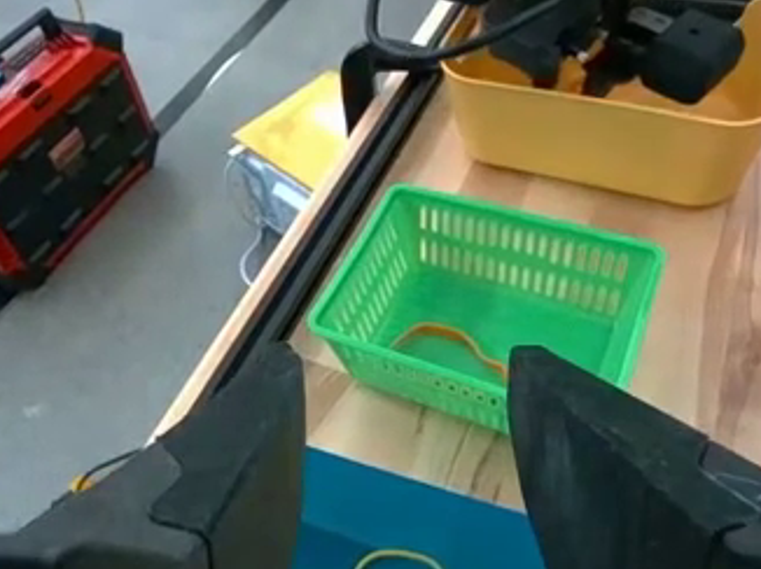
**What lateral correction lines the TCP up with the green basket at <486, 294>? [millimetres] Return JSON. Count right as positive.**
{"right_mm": 74}

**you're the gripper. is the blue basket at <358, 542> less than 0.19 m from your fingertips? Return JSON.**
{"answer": false}

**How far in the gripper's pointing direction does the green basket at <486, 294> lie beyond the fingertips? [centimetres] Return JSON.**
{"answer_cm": 30.7}

